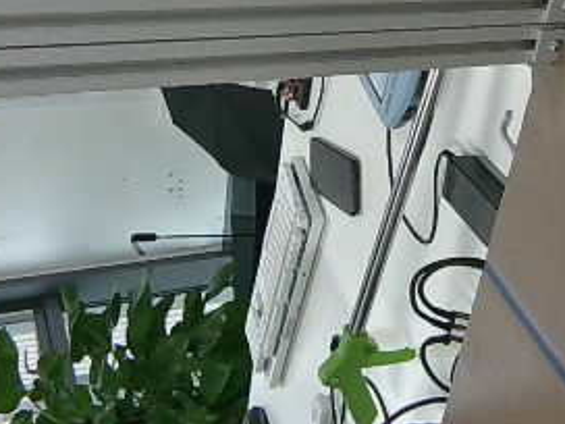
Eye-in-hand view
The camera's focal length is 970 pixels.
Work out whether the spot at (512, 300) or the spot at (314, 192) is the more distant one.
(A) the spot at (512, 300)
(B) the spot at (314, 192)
B
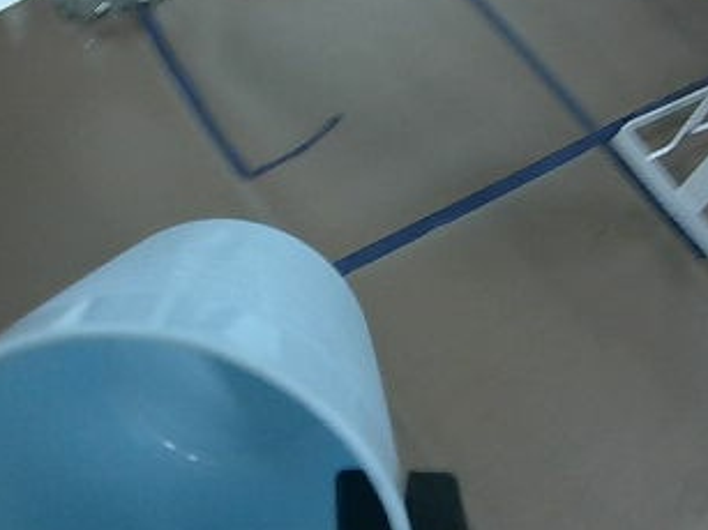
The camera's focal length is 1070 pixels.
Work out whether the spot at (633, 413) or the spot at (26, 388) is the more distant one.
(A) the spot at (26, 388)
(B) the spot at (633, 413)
B
